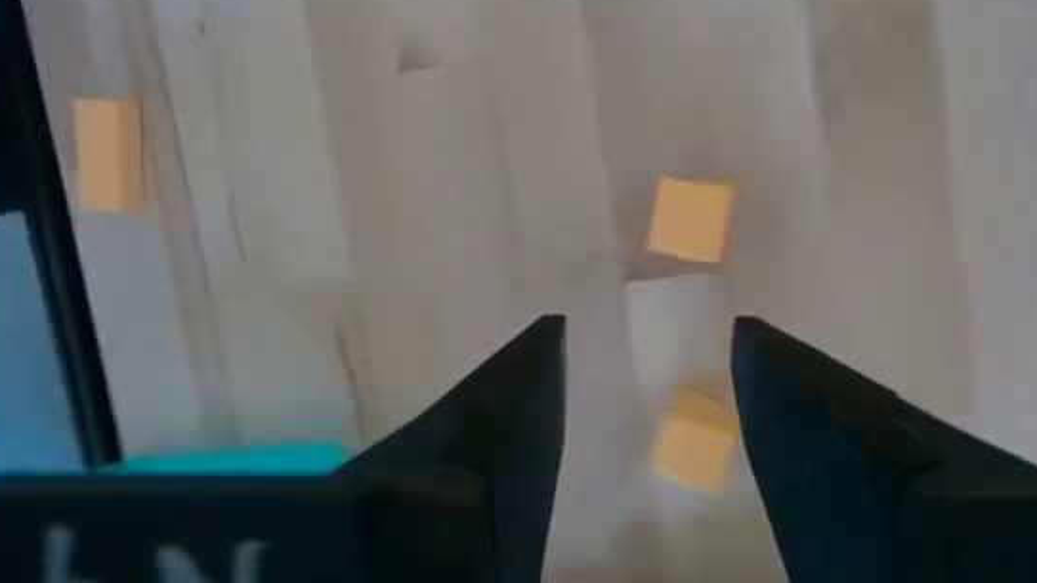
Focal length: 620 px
Q1. Could you tell me whether the small pale wood block at x=109, y=117 would fit into a gap 0.76 inches wide? True or false?
A1. False.

